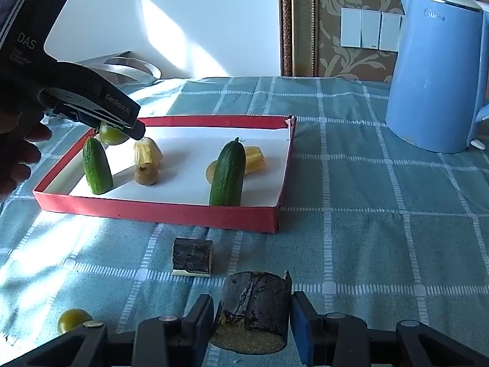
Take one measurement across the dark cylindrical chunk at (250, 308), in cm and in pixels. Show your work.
Actual size ≈ 3.3 cm
Endpoints: (247, 353), (254, 272)
Apparent size = sqrt((254 - 247)^2 + (353 - 272)^2) = 81 px
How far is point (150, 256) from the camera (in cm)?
33.3
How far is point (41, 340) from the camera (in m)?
0.264
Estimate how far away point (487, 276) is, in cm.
28.6
